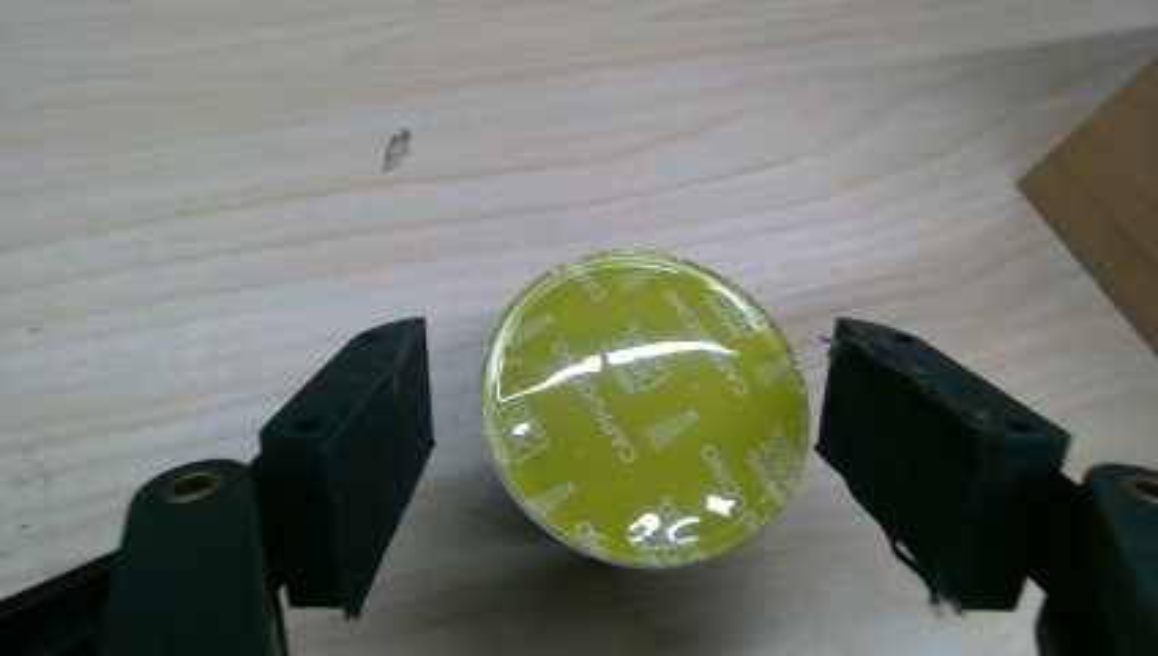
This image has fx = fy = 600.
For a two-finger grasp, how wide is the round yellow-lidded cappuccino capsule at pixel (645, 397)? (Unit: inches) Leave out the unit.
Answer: 2.0
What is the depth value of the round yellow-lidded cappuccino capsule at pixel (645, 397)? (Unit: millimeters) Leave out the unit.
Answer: 95
